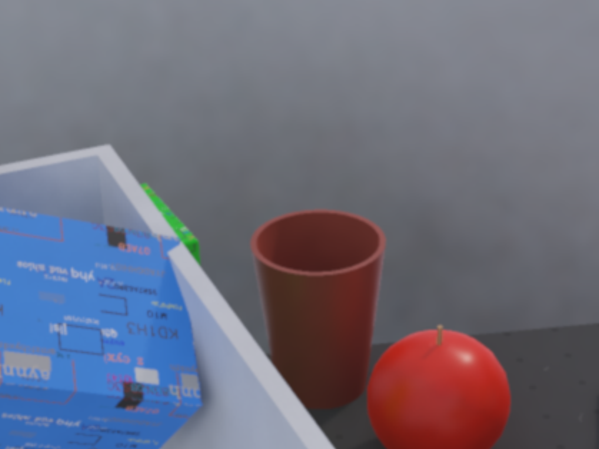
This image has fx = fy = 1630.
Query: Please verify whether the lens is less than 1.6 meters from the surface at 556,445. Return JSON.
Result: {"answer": true}
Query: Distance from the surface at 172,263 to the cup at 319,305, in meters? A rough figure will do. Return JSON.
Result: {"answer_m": 0.27}
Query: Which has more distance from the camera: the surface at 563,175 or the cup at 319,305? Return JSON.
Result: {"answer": "surface at 563,175"}
